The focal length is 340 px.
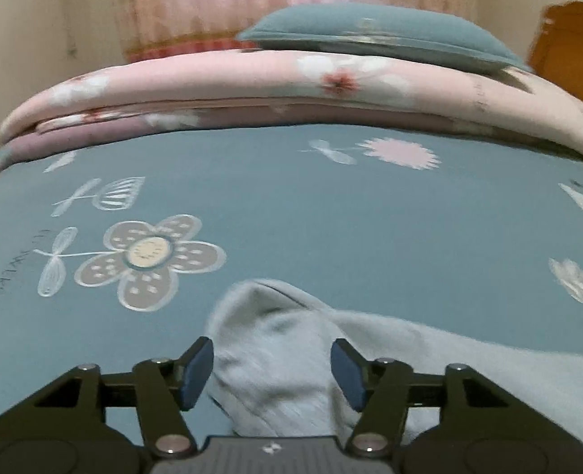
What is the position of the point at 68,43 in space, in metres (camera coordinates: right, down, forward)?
(-1.416, -1.317, 1.558)

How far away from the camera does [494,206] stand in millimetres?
440

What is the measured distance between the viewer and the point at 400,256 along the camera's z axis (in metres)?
0.349

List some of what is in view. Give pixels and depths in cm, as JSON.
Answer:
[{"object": "folded pink quilt", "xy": [275, 93], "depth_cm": 67.9}, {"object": "curtain", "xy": [275, 2], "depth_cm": 175.4}, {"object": "blue pillow", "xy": [373, 38], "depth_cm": 66.2}]

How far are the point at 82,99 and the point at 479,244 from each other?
0.908 m

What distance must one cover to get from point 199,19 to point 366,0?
1.071 metres

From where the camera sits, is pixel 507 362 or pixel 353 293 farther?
pixel 353 293

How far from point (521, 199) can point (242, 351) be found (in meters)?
0.512

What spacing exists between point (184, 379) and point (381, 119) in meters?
0.725

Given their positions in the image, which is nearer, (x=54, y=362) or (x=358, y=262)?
(x=54, y=362)

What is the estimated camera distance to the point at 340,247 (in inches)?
14.29

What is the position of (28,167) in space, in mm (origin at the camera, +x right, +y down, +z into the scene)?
(-717, -211, 699)

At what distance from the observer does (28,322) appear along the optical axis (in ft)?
0.877

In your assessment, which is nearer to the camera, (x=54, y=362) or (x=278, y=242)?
(x=54, y=362)

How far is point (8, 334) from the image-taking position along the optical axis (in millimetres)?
251

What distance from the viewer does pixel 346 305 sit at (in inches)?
11.54

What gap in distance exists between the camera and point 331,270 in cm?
33.2

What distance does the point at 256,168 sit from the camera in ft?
1.757
